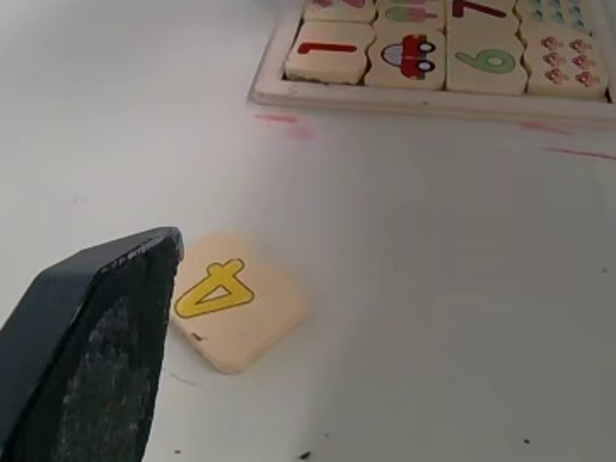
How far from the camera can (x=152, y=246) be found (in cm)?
9.1

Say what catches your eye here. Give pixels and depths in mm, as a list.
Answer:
- puzzle board [449,101]: 229 mm

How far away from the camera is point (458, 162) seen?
213 millimetres

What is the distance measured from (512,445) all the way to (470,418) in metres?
0.011

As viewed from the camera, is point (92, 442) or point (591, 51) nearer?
point (92, 442)

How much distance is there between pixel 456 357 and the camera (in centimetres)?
16.6

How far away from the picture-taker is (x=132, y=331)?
8.4 centimetres

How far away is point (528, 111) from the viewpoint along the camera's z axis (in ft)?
0.736

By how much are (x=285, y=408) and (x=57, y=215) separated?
0.305ft

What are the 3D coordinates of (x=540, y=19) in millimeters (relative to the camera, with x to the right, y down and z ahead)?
(92, -84, 258)

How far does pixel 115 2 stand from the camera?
0.287m

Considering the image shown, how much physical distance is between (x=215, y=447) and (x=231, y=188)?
8.2 cm

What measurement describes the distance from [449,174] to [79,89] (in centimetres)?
13.6

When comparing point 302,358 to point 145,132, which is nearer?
point 302,358

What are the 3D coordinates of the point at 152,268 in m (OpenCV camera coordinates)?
(-0.020, 0.005, 0.091)

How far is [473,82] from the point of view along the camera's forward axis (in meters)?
0.232

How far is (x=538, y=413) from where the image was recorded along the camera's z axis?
0.155m

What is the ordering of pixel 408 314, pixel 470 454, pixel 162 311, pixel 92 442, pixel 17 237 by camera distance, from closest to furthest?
pixel 92 442, pixel 162 311, pixel 470 454, pixel 408 314, pixel 17 237
